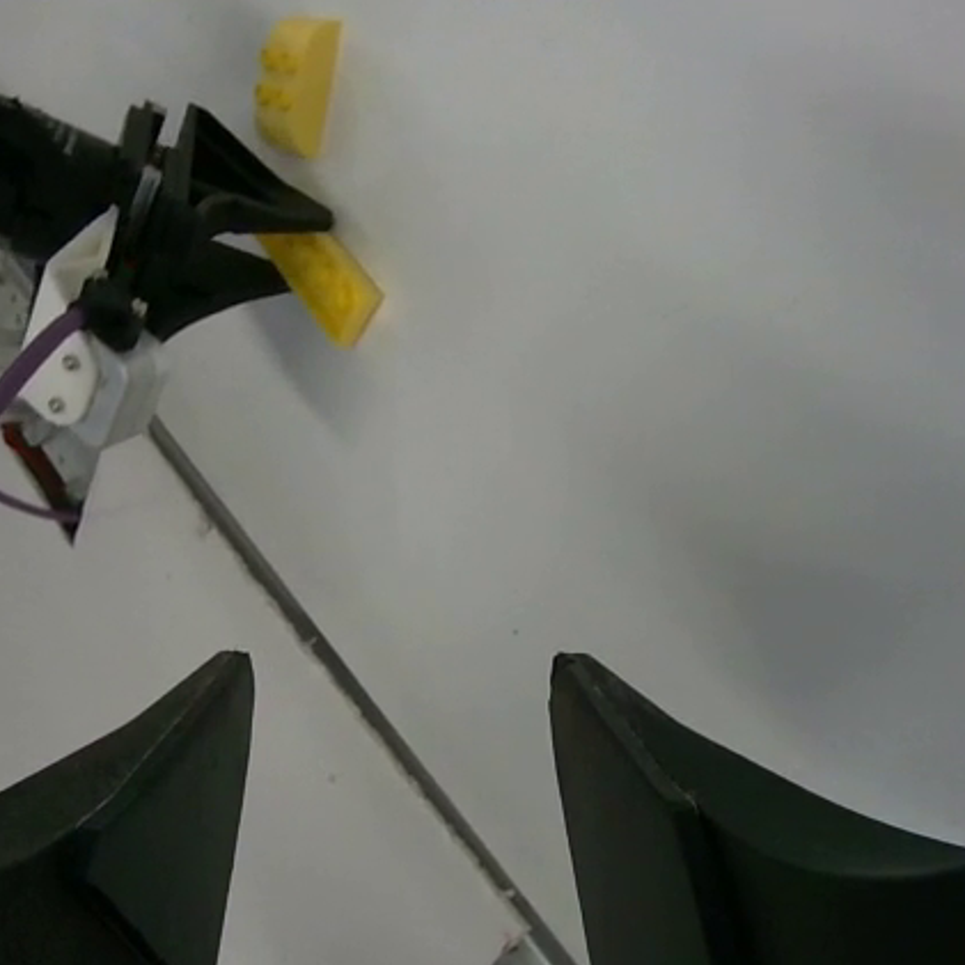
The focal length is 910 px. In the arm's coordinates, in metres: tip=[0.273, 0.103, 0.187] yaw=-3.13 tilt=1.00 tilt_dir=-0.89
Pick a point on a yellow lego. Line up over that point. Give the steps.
Yellow lego: at (299, 58)
Spot straight below the gripper: (834, 549)
Offset right in the image ~ -0.242 m
Offset up in the image ~ 0.212 m
Image right, in the arm's axes = (cos(yaw), sin(yaw)) = (cos(-3.13), sin(-3.13)) = (-1.000, -0.012)
Image up, in the arm's axes = (-sin(yaw), cos(yaw)) = (0.012, -1.000)
Move = offset right * image right + offset up * image up = -0.242 * (-1.000, -0.012) + 0.212 * (0.012, -1.000) = (0.245, -0.209) m
New position = tip + move = (0.273, 0.103) + (0.245, -0.209) = (0.518, -0.106) m
Distance to move = sqrt(0.245**2 + (-0.209)**2) = 0.322 m
Lined up before moving (within 0.02 m)? 0.322 >= 0.02, so no
